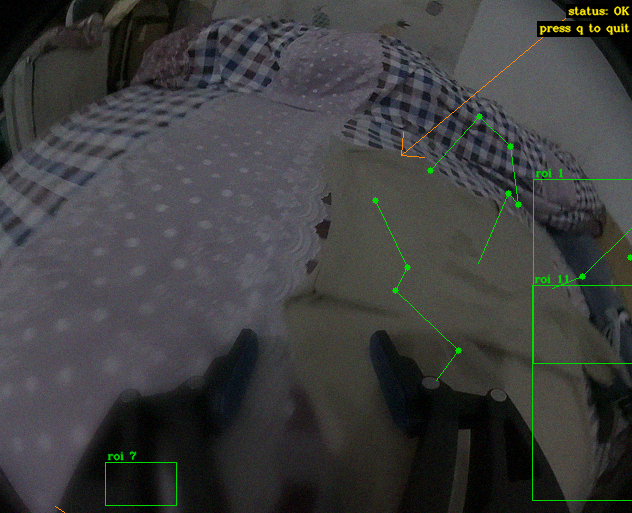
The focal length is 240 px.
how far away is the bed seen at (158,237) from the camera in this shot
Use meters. around 0.153m
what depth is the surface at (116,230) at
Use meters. around 0.143m
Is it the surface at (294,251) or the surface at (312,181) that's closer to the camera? the surface at (294,251)
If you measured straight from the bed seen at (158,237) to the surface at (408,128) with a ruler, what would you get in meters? around 0.574m
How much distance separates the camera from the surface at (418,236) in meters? around 0.224m
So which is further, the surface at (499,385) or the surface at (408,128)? the surface at (408,128)
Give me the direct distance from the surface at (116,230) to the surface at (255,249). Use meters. around 0.116m
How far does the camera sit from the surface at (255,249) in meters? around 0.172m
